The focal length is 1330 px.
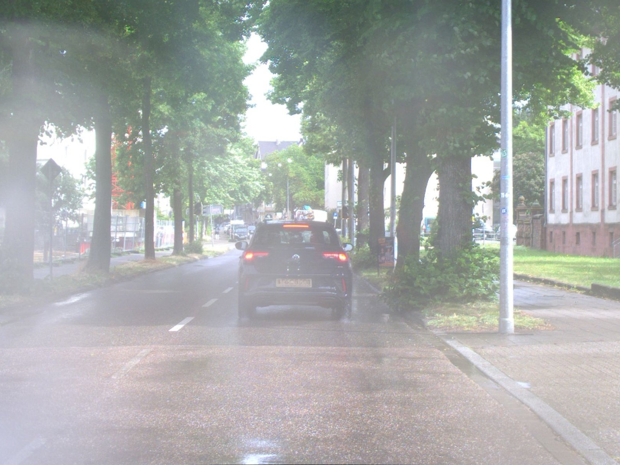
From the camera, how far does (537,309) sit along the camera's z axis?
839 inches

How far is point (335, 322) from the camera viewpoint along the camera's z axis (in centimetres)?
1968

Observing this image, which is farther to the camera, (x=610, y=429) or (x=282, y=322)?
(x=282, y=322)

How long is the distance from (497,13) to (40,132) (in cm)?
1012

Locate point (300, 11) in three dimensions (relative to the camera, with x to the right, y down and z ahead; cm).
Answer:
(-26, -621, 3753)

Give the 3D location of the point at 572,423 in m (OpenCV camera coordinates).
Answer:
(1.91, 1.37, 9.65)

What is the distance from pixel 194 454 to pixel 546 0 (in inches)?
583

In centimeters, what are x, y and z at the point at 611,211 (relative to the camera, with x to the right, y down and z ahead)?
(1501, -102, 6626)

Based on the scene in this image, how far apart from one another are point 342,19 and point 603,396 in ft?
80.8

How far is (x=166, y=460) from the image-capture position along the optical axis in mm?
8124

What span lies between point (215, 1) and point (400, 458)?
2779cm

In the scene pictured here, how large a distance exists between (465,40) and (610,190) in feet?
153

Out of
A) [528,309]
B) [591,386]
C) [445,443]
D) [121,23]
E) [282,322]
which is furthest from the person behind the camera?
[121,23]

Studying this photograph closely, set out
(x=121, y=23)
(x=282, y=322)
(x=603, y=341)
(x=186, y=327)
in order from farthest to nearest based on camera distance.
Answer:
1. (x=121, y=23)
2. (x=282, y=322)
3. (x=186, y=327)
4. (x=603, y=341)

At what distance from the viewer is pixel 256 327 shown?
19369 mm

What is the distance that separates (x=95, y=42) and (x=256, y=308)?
458 inches

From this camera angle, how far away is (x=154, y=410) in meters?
10.2

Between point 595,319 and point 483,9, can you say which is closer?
point 595,319

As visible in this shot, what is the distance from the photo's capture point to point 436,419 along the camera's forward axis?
31.8ft

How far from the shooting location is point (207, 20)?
35.4 metres

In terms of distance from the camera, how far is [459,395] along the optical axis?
426 inches

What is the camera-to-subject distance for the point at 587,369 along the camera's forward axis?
42.2 feet

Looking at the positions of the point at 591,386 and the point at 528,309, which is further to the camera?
the point at 528,309
